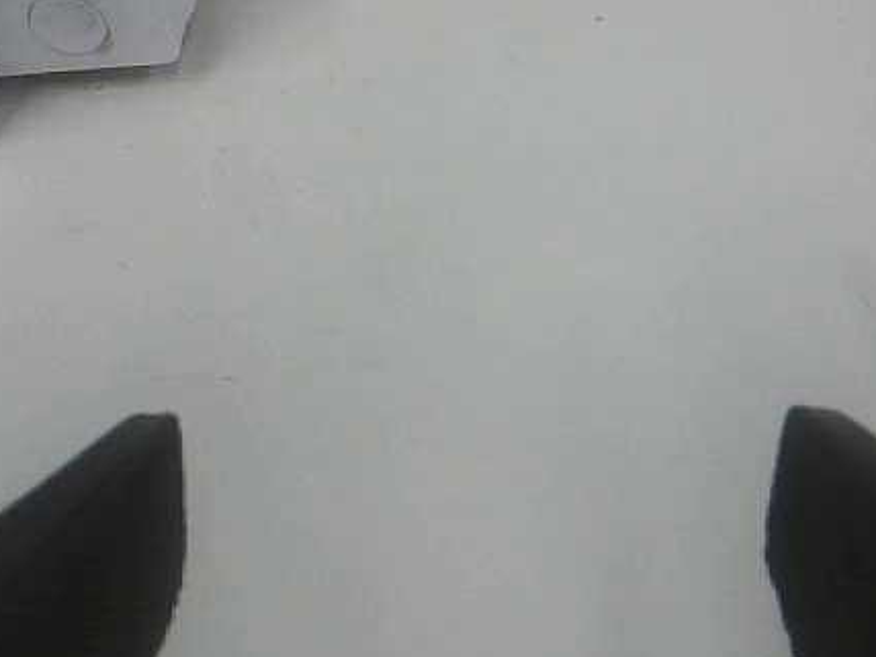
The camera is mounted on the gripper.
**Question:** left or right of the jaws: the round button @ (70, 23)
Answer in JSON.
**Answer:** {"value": "left"}

